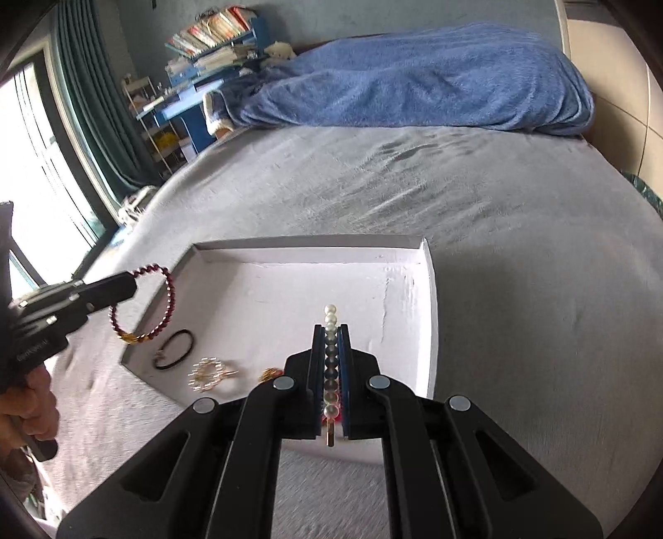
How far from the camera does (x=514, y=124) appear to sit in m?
0.48

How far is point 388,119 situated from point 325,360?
2.522ft

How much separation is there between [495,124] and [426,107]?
213 millimetres

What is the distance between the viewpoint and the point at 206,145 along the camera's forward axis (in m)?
1.59

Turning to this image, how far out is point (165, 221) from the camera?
0.47 metres

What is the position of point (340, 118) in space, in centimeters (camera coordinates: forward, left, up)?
(70.8, -3.9, 48.8)

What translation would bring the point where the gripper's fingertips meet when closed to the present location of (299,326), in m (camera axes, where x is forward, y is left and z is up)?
(0.103, 0.027, -0.013)

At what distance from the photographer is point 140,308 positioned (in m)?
0.30

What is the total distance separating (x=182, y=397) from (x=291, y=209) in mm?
303

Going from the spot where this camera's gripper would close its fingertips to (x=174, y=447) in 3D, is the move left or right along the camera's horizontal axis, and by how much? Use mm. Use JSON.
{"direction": "left", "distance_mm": 43}

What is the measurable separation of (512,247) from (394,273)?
153 millimetres

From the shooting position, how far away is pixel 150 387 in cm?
21.1

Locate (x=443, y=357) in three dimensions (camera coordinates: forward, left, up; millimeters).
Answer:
(183, -92, -68)

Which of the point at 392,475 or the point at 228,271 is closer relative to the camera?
the point at 392,475

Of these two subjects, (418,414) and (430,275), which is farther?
(430,275)

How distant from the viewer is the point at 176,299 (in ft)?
0.94

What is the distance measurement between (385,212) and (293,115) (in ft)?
2.13

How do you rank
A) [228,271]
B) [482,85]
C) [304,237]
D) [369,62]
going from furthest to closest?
[369,62], [482,85], [228,271], [304,237]

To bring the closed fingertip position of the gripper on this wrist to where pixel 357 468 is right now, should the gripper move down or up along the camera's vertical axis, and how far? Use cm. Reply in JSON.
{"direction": "down", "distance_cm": 10.0}

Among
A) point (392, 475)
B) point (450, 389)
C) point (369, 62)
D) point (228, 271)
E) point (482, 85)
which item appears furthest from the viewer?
point (369, 62)

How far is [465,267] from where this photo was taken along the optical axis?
0.784ft

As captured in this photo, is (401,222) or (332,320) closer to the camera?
(332,320)

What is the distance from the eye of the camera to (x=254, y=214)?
1.319 ft

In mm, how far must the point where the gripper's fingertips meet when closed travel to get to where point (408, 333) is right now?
98

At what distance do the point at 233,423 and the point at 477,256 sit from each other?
27.2 centimetres

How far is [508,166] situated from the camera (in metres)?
0.37

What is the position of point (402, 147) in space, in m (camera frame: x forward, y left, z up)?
(0.480, -0.156, 0.263)
